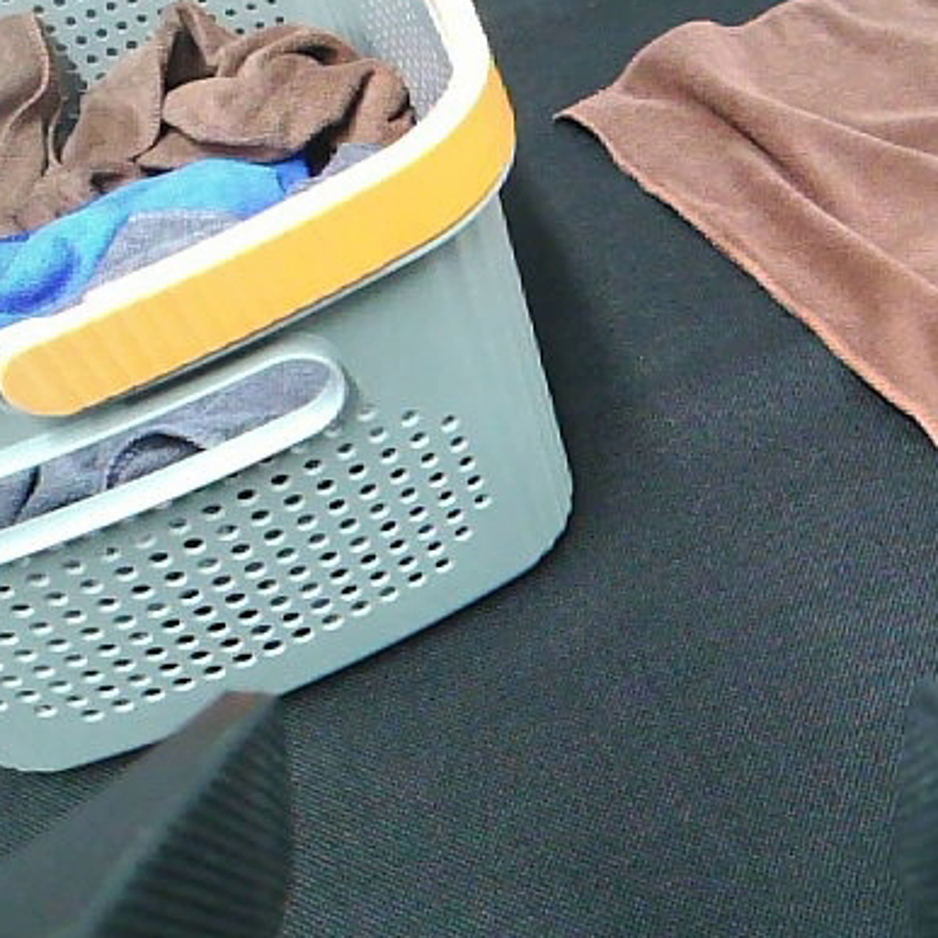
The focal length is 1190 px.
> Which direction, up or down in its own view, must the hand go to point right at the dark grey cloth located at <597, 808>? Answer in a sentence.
Move down in the image.
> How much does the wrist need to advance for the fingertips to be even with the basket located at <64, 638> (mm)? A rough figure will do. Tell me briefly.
Around 226 millimeters to go.
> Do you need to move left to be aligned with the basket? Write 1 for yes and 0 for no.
1
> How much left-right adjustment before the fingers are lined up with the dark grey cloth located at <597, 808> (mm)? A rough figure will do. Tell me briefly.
6 millimeters to the right or so.
